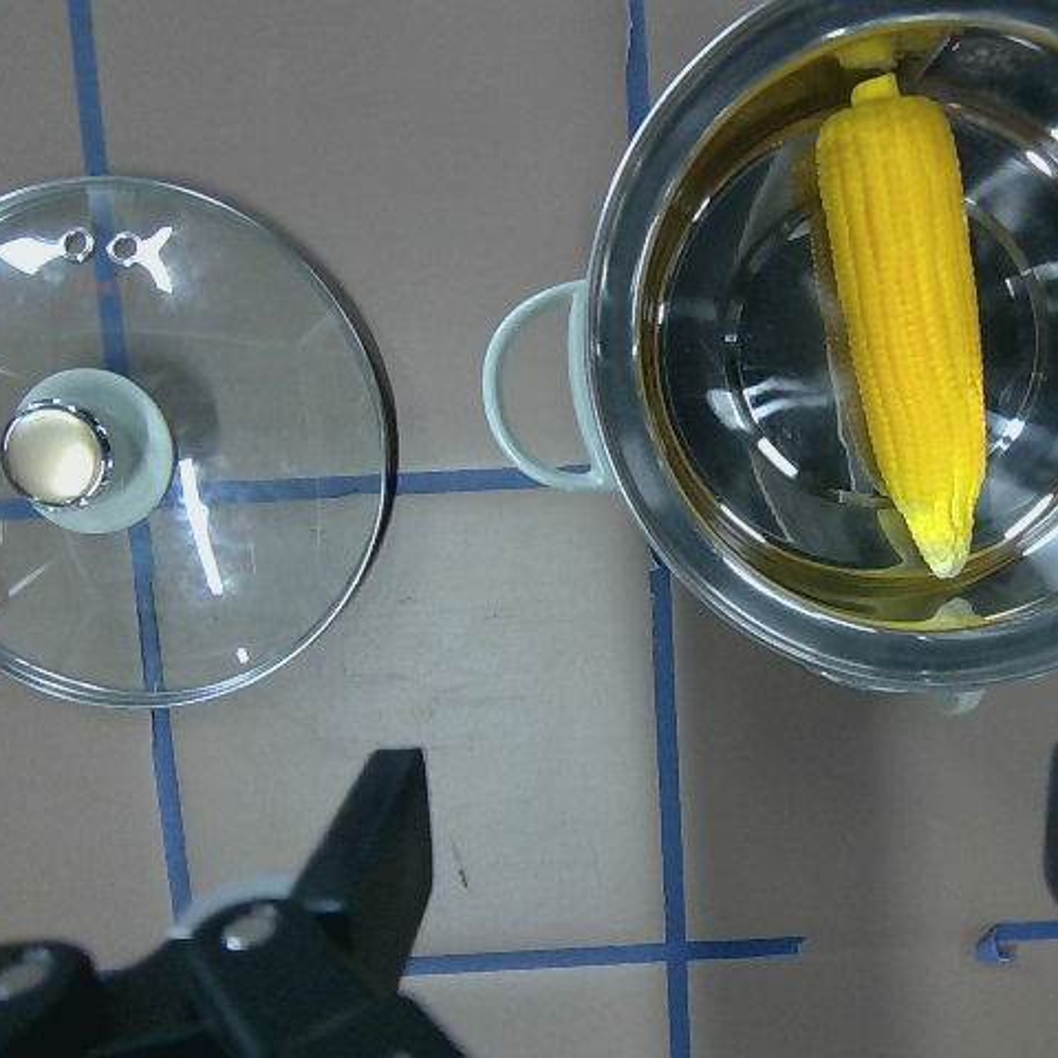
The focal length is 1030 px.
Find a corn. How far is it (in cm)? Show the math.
Pixel: (887, 155)
Edge pixels: (874, 77), (946, 576)
Apparent span = √((946 − 874)² + (576 − 77)²) = 504 px
Actual span ≈ 18.7 cm
Distance = focal length × actual span ÷ apparent span = 1030 × 18.7 ÷ 504 = 38.2 cm
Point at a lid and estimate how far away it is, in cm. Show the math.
Pixel: (166, 417)
Edge pixels: (166, 186), (166, 704)
Apparent span = 704 − 186 = 518 px
Actual span ≈ 23.4 cm
Distance = focal length × actual span ÷ apparent span = 1030 × 23.4 ÷ 518 = 46.5 cm
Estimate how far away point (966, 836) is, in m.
0.50
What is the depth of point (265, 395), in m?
0.46
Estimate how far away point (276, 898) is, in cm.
10.7
